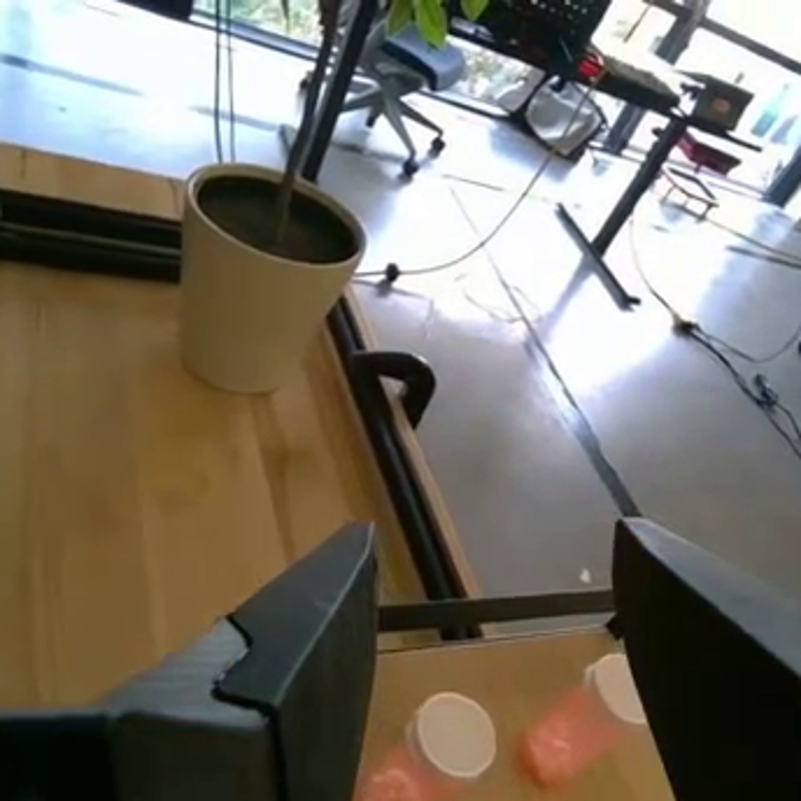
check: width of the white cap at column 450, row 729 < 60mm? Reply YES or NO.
YES
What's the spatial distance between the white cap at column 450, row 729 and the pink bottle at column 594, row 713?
65mm
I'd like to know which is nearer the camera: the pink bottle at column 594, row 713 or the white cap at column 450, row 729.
The white cap
